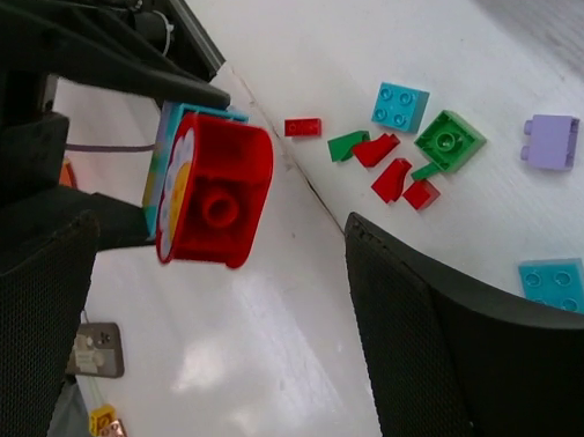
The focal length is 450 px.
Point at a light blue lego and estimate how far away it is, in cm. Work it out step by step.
Position in the image: (399, 105)
Opposite edges: (376, 100), (423, 114)
Span in the image = sqrt((423 - 376)^2 + (114 - 100)^2) = 49 px
Physical span ≈ 3.6 cm
Distance from the camera = focal length * physical span / span in the image = 450 * 3.6 / 49 = 33.1 cm
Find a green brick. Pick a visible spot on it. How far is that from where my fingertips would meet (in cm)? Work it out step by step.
Where the fingertips would meet: at (220, 220), depth ≈ 14.9 cm
Green brick: at (449, 142), depth ≈ 32.0 cm
Ahead = object depth - fingertip depth = 32.0 - 14.9 = 17.1 cm
Right of the fingertips ≈ 15.5 cm
Down from the fingertips ≈ -3.6 cm
Straight-line distance = sqrt(ahead^2 + right^2 + down^2) = sqrt(17.1^2 + 15.5^2 + (-3.6)^2) = 23.4 cm
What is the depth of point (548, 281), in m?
0.278
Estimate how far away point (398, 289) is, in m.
0.098
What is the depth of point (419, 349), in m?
0.087
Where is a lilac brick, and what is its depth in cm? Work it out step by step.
Position in the image: (554, 133)
Opposite edges: (546, 168), (553, 116)
Span in the image = sqrt((553 - 546)^2 + (168 - 116)^2) = 52 px
Physical span ≈ 3.0 cm
Distance from the camera = focal length * physical span / span in the image = 450 * 3.0 / 52 = 26.0 cm
